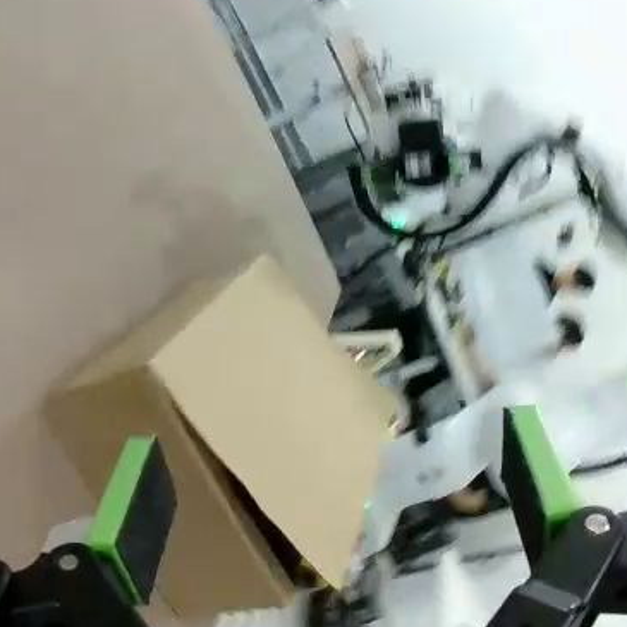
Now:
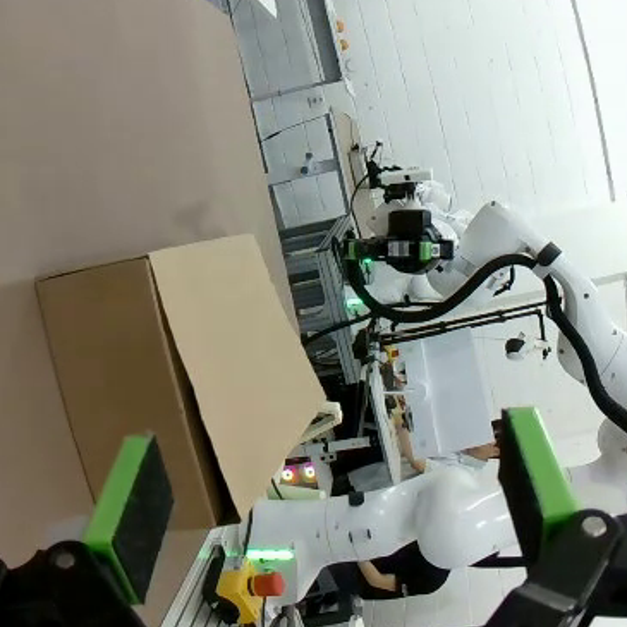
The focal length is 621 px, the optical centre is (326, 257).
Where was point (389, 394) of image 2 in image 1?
[447, 310]
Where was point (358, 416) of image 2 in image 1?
[420, 338]
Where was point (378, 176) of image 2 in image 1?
[391, 88]
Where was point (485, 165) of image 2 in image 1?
[498, 55]
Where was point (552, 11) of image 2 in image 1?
out of view
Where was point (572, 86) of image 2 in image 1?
out of view
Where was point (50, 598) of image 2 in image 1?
on the gripper
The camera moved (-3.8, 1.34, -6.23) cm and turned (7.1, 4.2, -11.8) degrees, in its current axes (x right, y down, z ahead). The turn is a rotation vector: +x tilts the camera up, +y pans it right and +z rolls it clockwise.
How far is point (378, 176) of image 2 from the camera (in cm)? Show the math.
In image 1: (391, 88)
Lens distortion: small
Corrected for the turn = (391, 88) rotated by (-7.1, -4.2, 11.8) degrees = (369, 180)
Disparity in x = 369 − 378 = -9 px, too small to triangulate
Depth by eye ≈ 272.2 cm
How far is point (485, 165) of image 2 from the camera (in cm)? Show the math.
In image 1: (498, 55)
Lens distortion: too large to triangulate
Depth by eye ≈ 414.1 cm
